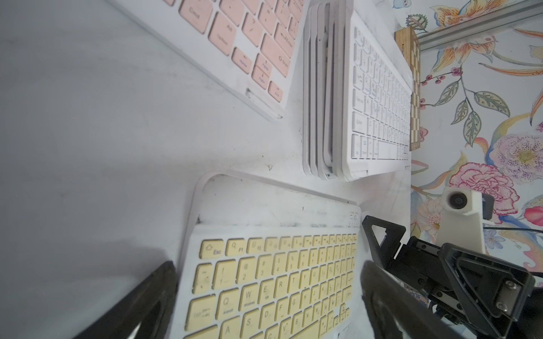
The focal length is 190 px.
(1) how far to the pink-keyed keypad from gripper tips in each direction
Use centimeters.
Solution: left 1.2, then up 10.3, then forward 8.6
